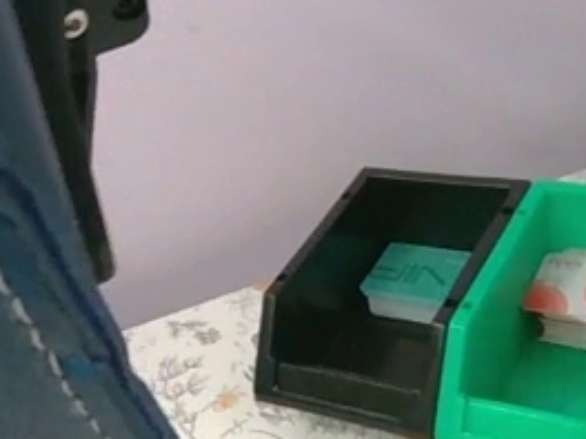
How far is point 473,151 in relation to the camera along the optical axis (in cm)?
77.6

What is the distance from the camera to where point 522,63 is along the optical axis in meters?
0.747

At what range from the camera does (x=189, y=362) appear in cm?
67.7

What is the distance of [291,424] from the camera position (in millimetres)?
600

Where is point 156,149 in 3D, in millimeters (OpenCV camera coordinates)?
(-103, -51, 707)

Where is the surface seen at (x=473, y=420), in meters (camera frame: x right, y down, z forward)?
(0.097, 0.109, 0.518)

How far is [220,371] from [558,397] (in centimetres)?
22.5

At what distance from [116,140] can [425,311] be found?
9.94 inches

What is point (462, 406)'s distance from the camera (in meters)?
0.519

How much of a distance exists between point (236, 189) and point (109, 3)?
1.730 feet

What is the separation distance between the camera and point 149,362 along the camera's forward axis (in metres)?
0.687

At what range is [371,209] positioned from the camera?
673mm

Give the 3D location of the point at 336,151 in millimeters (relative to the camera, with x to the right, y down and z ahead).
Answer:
(31, -50, 746)

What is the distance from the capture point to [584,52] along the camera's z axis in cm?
75.6

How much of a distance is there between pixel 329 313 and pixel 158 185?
17.9 centimetres

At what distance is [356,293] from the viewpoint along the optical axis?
2.153ft
